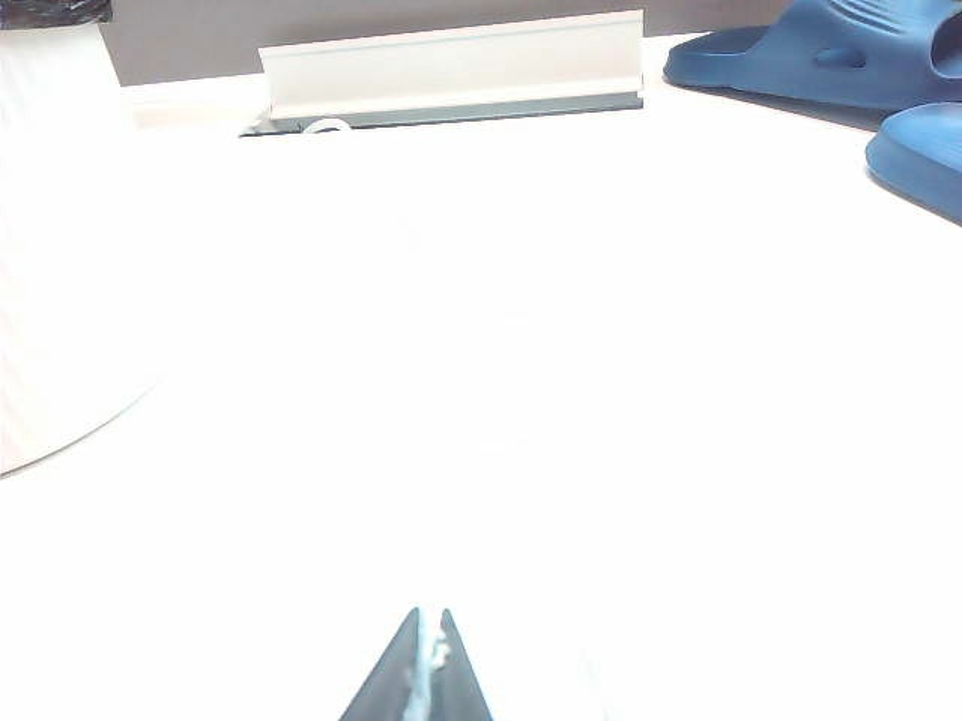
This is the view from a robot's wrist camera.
Fingertips to the can seen at x=60, y=256, what's the distance? Use cm. Format: JSON
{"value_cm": 26.3}
